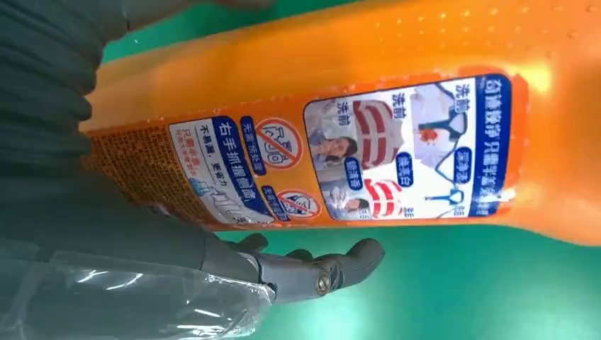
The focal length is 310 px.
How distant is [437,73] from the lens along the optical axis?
74 millimetres
